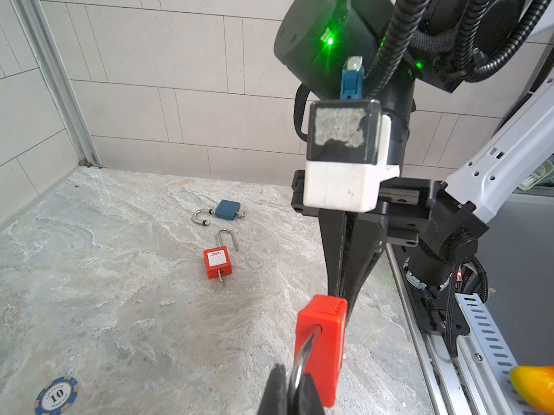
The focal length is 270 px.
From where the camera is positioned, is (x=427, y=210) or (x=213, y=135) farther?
(x=213, y=135)

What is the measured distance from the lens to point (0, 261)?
0.451 metres

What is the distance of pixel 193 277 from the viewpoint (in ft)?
1.441

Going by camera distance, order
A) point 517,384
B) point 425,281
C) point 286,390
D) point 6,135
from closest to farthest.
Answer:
point 286,390, point 517,384, point 425,281, point 6,135

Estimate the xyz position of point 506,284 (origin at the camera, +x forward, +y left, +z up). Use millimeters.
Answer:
(447, -396, -125)

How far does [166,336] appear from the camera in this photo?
1.187ft

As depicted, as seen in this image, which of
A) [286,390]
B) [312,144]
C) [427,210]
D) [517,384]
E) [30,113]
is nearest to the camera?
[286,390]

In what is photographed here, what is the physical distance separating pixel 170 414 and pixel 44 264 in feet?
1.086

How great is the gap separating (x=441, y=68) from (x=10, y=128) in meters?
0.732

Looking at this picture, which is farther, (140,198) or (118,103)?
(118,103)

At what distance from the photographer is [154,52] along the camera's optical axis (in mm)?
600

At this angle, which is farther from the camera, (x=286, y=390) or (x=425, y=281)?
(x=425, y=281)

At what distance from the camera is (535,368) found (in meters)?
0.303

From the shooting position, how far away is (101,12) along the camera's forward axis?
0.570 meters

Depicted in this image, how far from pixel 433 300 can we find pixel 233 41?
1.922 ft

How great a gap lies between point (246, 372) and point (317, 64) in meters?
0.323

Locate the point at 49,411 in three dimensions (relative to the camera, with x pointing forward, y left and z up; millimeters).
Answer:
(288, 248, -209)

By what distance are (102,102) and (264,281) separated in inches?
22.38

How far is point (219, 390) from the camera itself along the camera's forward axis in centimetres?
31.2

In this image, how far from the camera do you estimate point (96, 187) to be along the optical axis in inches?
24.49

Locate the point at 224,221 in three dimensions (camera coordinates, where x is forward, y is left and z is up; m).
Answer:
(0.551, 0.107, -0.029)

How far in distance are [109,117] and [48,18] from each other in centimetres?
19.0

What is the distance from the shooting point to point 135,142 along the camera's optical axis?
2.351 ft
